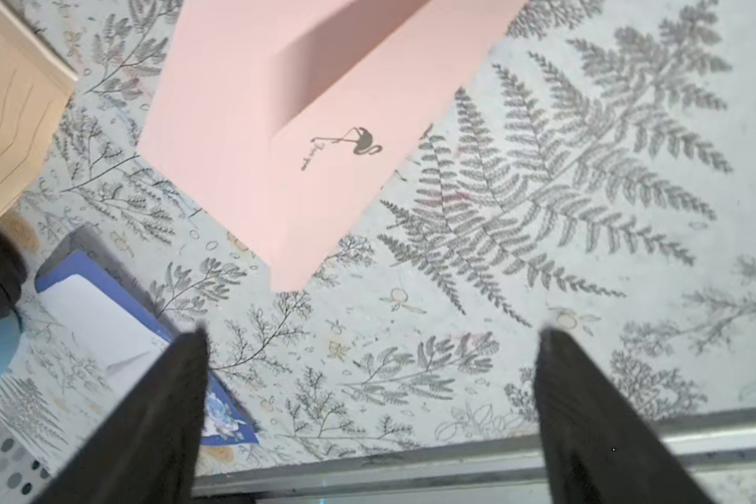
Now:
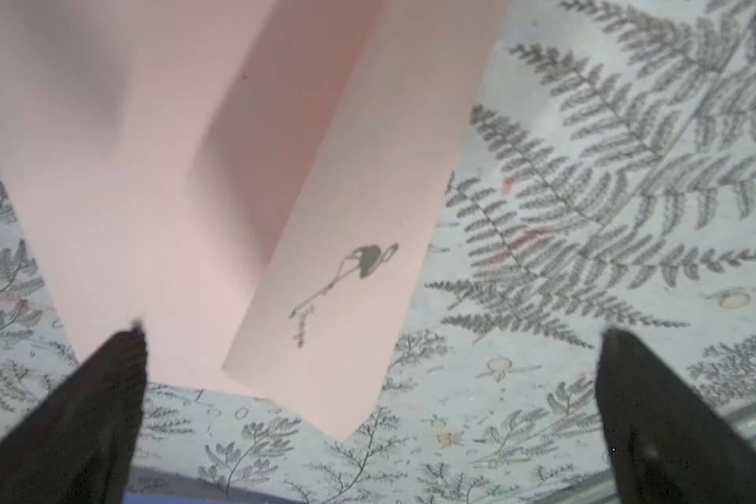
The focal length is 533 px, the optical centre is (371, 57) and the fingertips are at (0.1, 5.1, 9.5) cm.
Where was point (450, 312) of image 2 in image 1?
[386, 231]
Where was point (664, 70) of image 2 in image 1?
[569, 121]
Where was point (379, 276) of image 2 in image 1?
[362, 163]
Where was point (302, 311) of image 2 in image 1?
[316, 143]
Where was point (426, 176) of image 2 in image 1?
[416, 113]
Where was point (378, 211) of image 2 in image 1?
[381, 110]
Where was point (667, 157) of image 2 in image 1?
[555, 181]
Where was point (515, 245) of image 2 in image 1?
[446, 198]
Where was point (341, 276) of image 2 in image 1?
[345, 139]
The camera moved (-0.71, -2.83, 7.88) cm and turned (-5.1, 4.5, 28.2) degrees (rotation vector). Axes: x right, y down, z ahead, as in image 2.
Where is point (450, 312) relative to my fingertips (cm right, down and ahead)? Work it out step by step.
Same point in image 1: (386, 231)
Lens distortion: small
Without the rotation = (386, 231) rotated by (5.1, -4.5, -28.2) degrees = (413, 164)
Shift in y = 164 - 312 = -148 px
Pixels from centre = 164 - 57 = 107 px
Depth = (focal length * move down - pixels from centre * move ahead) / shift = (533 * (-2.83) - 107 * 7.88) / (-148) = (-1508.39 - 843.16) / (-148) = -2351.55 / (-148) = 15.9 cm
Right of the camera: about 2.4 cm
Down from the camera: about 7.1 cm
From the fingertips = (right, down, depth) - fingertips = (2.4, 7.1, 15.9) - (0.1, 5.1, 9.5) = (2.3, 2.0, 6.4) cm
Between the fingers? no
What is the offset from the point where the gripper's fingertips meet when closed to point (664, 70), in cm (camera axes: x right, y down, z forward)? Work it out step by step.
Same point in image 1: (569, 121)
Lens distortion: small
Without the rotation = (569, 121) rotated by (5.1, -4.5, -28.2) degrees = (520, -14)
Shift in x = 520 - 664 = -144 px
Pixels from centre = 520 - 371 = 149 px
Depth = (focal length * move right - pixels from centre * move ahead) / shift = (533 * (-0.71) - 149 * 7.88) / (-144) = (-378.43 - 1174.12) / (-144) = -1552.55 / (-144) = 10.8 cm
Right of the camera = (x - centre x) * depth / focal length = (664 - 371) * 10.8 / 533 = 5.9 cm
Down from the camera = (y - centre y) * depth / focal length = (70 - 57) * 10.8 / 533 = 0.3 cm
From the fingertips = (right, down, depth) - fingertips = (5.9, 0.3, 10.8) - (0.1, 5.1, 9.5) = (5.8, -4.8, 1.3) cm
Between the fingers? no
